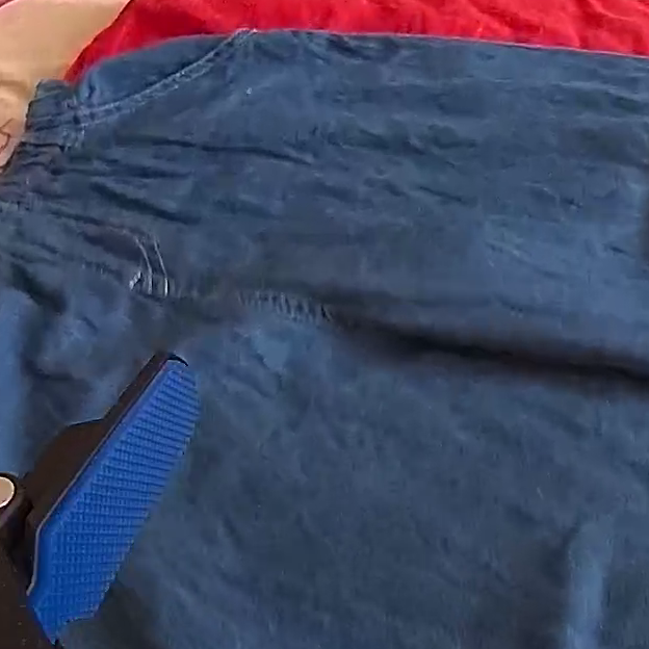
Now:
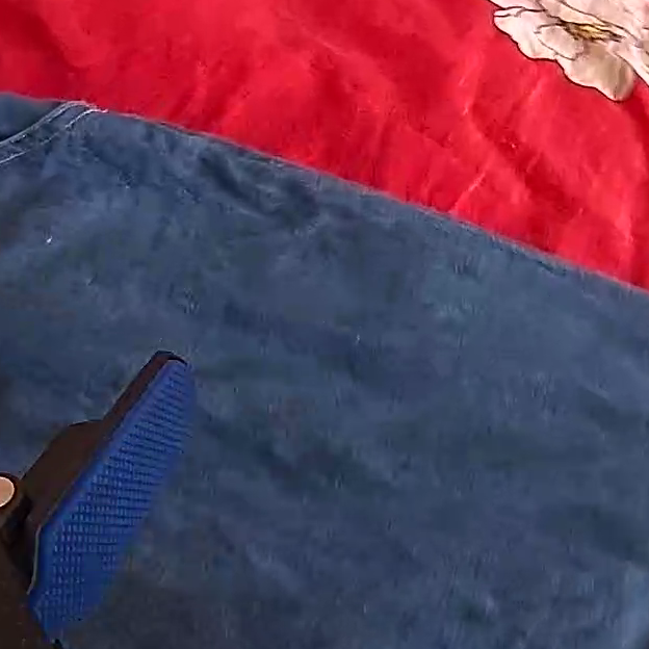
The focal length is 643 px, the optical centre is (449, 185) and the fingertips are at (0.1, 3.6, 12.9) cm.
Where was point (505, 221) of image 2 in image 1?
[500, 36]
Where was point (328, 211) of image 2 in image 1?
[405, 48]
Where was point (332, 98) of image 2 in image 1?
[387, 11]
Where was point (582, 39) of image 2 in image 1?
out of view
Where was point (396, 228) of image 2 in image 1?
[443, 46]
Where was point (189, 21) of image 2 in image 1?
out of view
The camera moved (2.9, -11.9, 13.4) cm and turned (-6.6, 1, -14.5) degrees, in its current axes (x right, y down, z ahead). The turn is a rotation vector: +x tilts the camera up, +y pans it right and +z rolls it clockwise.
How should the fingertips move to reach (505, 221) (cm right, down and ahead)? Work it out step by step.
Same point in image 1: (500, 36)
Lens distortion: small
With the camera's turn undone = (500, 36) rotated by (6.6, -1, 14.5) degrees = (537, -26)
Parallax in y = -26 − 221 = -247 px
Pixels from centre = -26 − 185 = -211 px
Depth = (focal length × move down − pixels from centre × move ahead) ÷ parallax = (643 × (-11.9) − (-211) × 13.4) ÷ (-247) = (-7651.7 − (-2827.4)) ÷ (-247) = -4824.3 ÷ (-247) = 19.5 cm
Right of the camera = (x − centre x) × depth ÷ focal length = (505 − 449) × 19.5 ÷ 643 = 1.7 cm
Down from the camera = (y − centre y) × depth ÷ focal length = (221 − 185) × 19.5 ÷ 643 = 1.1 cm
Offset = (right, down, depth) − fingertips = (1.7, 1.1, 19.5) − (0.1, 3.6, 12.9) = (1.6, -2.5, 6.6) cm
Would closing now pinch that exact spot? no
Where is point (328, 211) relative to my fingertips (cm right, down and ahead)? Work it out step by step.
Same point in image 1: (405, 48)
Lens distortion: small
With the camera's turn undone = (405, 48) rotated by (6.6, -1, 14.5) degrees = (439, -40)
Parallax in y = -40 − 211 = -251 px
Pixels from centre = -40 − 185 = -225 px
Depth = (focal length × move down − pixels from centre × move ahead) ÷ parallax = (643 × (-11.9) − (-225) × 13.4) ÷ (-251) = (-7651.7 − (-3015)) ÷ (-251) = -4636.7 ÷ (-251) = 18.5 cm
Right of the camera = (x − centre x) × depth ÷ focal length = (328 − 449) × 18.5 ÷ 643 = -3.5 cm
Down from the camera = (y − centre y) × depth ÷ focal length = (211 − 185) × 18.5 ÷ 643 = 0.7 cm
Offset = (right, down, depth) − fingertips = (-3.5, 0.7, 18.5) − (0.1, 3.6, 12.9) = (-3.6, -2.9, 5.6) cm
Would closing now pinch that exact spot? no
